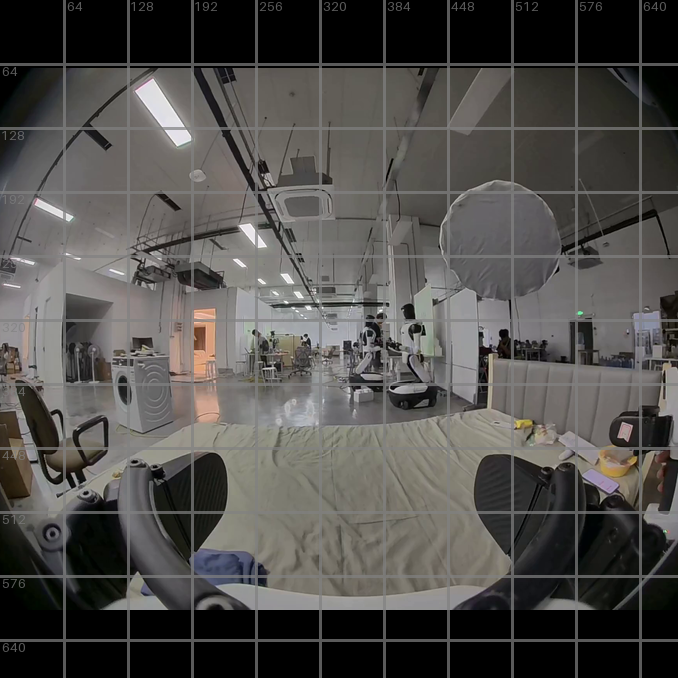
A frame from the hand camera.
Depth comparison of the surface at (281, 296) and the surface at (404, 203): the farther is the surface at (281, 296).
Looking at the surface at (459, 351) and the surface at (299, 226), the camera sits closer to the surface at (459, 351).
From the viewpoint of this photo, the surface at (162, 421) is 1.99 m away.
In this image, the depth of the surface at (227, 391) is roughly 4.50 m.
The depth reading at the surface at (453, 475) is 0.60 m.
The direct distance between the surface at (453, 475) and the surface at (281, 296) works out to 7.97 m.
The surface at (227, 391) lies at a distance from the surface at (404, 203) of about 6.61 m.
